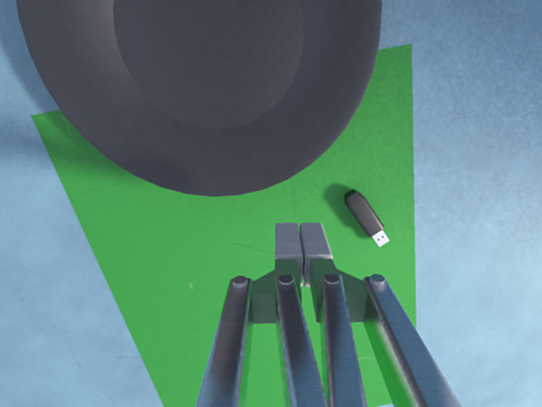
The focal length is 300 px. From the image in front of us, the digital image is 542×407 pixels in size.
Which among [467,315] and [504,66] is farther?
[467,315]

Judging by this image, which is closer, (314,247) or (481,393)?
(314,247)

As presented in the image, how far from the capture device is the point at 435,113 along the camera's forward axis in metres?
0.189

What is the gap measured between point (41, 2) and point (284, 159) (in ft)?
0.466

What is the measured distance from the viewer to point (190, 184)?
182 millimetres

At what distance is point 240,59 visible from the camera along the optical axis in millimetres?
170

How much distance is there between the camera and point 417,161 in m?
0.200

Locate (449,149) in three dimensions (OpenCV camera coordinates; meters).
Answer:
(0.119, -0.036, 0.198)

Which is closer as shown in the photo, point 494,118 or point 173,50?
point 173,50

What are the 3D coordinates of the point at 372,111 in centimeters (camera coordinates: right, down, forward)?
(6.3, -5.8, 18.7)

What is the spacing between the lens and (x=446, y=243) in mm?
223

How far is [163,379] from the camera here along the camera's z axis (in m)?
0.256

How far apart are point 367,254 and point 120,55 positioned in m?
0.203

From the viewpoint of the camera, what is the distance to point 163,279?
0.222m

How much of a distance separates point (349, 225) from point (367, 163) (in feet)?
0.150

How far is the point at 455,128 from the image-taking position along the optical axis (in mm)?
193

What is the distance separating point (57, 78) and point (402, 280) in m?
0.258
